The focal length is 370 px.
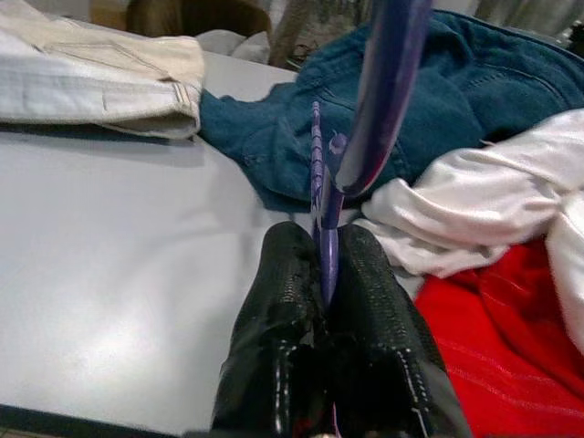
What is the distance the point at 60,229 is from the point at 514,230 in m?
0.27

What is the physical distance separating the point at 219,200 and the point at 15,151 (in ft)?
0.47

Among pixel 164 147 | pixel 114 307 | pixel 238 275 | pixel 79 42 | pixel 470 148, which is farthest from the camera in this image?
pixel 79 42

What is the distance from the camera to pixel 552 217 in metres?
0.23

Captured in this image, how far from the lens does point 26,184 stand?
23.1 cm

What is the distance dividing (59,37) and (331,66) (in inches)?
14.10

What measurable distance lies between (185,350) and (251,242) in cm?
9.0

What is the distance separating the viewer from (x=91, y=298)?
173 mm

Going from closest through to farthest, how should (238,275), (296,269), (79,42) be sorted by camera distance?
(296,269)
(238,275)
(79,42)

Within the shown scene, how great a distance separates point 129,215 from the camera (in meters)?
0.23

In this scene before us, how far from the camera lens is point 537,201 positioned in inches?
8.91

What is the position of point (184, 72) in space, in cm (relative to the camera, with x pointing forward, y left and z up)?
(51.5, 15.3, 19.4)

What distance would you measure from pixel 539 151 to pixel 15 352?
0.30 m

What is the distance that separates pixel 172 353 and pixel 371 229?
15.0 centimetres

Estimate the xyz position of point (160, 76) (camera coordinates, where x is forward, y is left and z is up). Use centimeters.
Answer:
(48.5, 17.6, 17.8)

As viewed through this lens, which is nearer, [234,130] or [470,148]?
[470,148]

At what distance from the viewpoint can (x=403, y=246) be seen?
0.24 metres

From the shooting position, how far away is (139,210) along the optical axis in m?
0.24

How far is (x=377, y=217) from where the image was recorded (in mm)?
251

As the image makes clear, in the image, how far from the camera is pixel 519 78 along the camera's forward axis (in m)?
0.28

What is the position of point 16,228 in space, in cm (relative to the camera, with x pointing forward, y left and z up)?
(20.1, 15.2, -1.0)

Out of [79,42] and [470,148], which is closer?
[470,148]

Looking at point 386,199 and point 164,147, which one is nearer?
point 386,199
